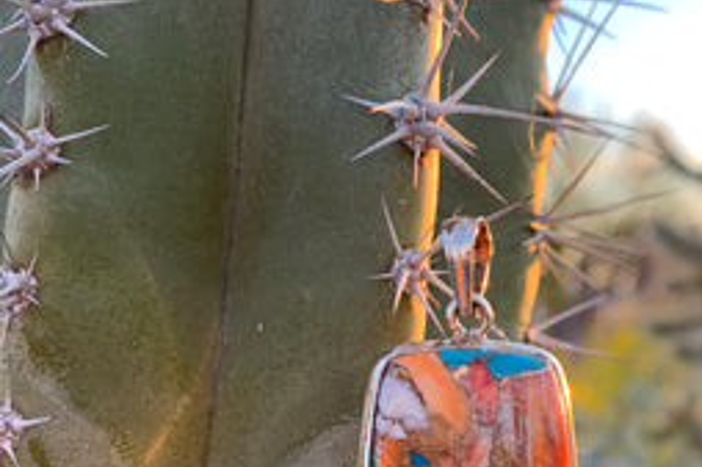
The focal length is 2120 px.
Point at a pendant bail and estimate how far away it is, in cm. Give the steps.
Position in the image: (468, 269)
Edges: (465, 216), (473, 330)
Span in pixels = sqrt((473 - 465)^2 + (330 - 216)^2) = 114 px
Physical span ≈ 1.1 cm
Depth = focal length * physical span / span in pixels = 2120 * 1.1 / 114 = 20.5 cm
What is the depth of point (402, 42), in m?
0.205
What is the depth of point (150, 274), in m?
0.206
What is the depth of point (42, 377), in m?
0.203
